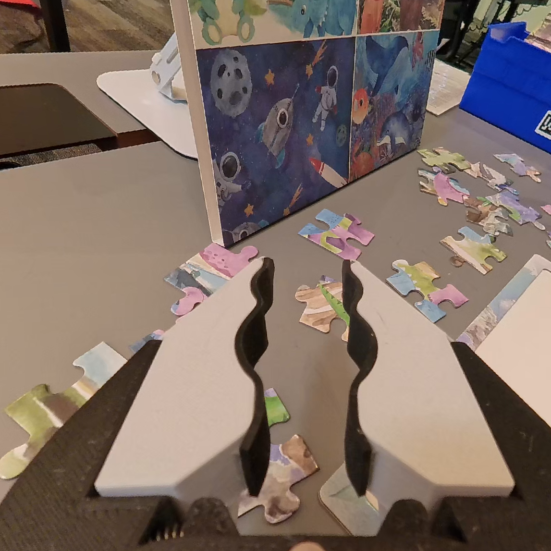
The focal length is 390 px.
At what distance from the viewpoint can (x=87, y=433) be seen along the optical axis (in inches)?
2.91

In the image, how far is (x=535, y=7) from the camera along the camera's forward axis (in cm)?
427.3

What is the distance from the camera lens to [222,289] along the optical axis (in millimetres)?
116

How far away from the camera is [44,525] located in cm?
5.9

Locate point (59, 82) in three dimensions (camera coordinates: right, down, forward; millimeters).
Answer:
(-187, -167, 384)

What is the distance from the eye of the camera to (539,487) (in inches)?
2.23

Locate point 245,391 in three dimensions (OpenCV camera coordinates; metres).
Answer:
(-0.005, 0.025, 0.080)

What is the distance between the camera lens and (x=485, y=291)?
10.98 inches

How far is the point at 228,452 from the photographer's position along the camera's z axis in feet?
0.22

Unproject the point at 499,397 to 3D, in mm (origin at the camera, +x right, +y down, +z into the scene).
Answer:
(47, 26, 73)

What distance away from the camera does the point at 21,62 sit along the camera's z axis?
1.300 feet

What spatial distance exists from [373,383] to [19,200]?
0.26 metres

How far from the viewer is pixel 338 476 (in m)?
0.17
